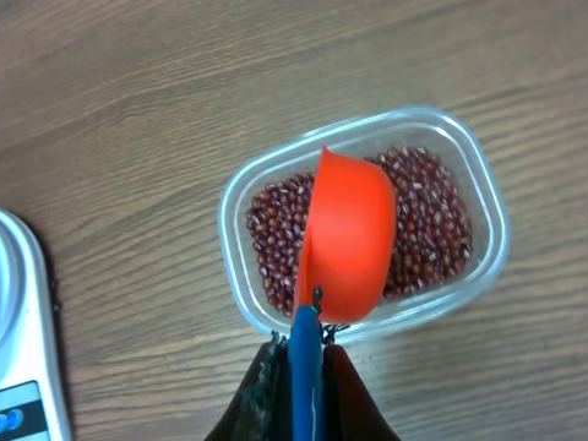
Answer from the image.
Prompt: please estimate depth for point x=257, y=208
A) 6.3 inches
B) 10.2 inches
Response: B) 10.2 inches

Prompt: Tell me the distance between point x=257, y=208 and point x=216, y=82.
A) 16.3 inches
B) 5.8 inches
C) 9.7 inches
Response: B) 5.8 inches

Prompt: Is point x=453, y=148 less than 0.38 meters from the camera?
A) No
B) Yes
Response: B) Yes

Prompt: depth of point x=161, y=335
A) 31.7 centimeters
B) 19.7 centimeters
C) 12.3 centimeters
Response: A) 31.7 centimeters

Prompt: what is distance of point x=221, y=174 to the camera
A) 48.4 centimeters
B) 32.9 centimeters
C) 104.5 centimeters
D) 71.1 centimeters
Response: B) 32.9 centimeters

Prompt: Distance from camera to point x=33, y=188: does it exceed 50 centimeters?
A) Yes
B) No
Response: B) No

